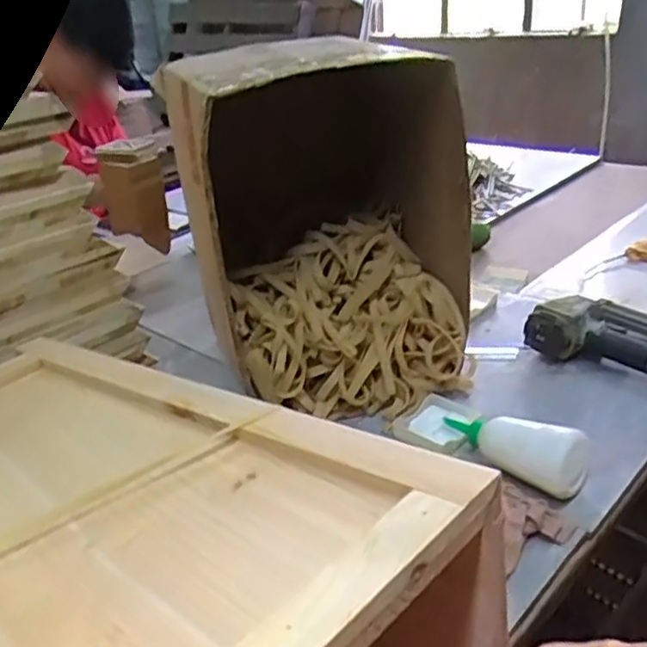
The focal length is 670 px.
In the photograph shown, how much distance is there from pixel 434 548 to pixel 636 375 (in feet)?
2.004

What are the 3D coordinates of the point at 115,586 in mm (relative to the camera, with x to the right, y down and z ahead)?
(-92, 116, 297)

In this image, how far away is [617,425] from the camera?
728 millimetres

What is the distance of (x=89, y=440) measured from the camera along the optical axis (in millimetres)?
430

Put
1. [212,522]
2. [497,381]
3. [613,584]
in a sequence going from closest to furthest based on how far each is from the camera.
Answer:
[212,522] → [497,381] → [613,584]

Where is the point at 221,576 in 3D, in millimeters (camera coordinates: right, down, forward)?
(-44, 110, 293)

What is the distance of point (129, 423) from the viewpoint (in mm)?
437

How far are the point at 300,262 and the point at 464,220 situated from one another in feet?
0.653

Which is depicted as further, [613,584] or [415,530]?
[613,584]

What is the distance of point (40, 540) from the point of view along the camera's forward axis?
34.0 cm

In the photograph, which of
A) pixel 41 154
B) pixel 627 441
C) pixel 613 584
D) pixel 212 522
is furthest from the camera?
pixel 613 584

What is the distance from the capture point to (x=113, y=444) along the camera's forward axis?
41.9cm

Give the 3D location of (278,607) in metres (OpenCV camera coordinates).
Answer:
(-0.018, 0.112, 0.267)

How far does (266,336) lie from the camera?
76.8cm

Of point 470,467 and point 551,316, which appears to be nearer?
point 470,467

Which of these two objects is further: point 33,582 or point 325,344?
point 325,344

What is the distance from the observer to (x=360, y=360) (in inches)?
30.72

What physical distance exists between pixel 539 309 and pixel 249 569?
633mm

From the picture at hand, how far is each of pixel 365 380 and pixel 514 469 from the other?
0.199 m

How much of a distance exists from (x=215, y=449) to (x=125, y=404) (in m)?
0.100

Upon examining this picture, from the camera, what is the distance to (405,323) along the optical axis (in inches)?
30.87

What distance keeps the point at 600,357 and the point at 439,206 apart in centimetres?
27.2

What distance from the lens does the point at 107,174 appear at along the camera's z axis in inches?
47.23
